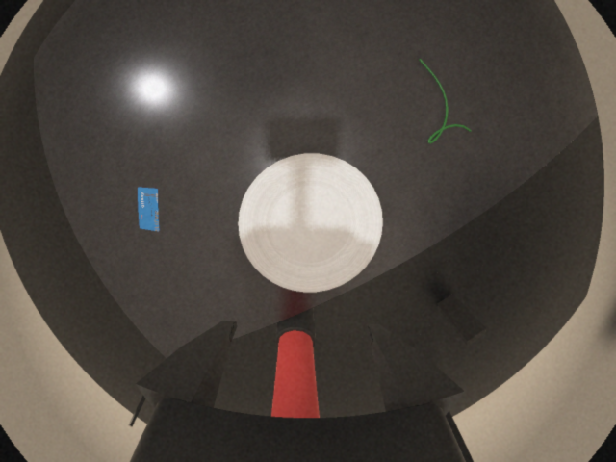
The distance between the lens and the card at pixel (148, 208) is 36.8 centimetres.
Looking through the camera, the plate at pixel (310, 222) is about 38.7 centimetres away.
Between the plate at pixel (310, 222) and point (467, 125), the distance is 37.5 centimetres.
From the card at pixel (148, 208) to point (477, 103) it is 70.5 centimetres.
The depth at point (467, 125) is 34.0 centimetres.
Point (310, 164) appears at a camera distance of 34.3 centimetres.
From the viewpoint of this photo, point (477, 103) is 32.4 centimetres away.
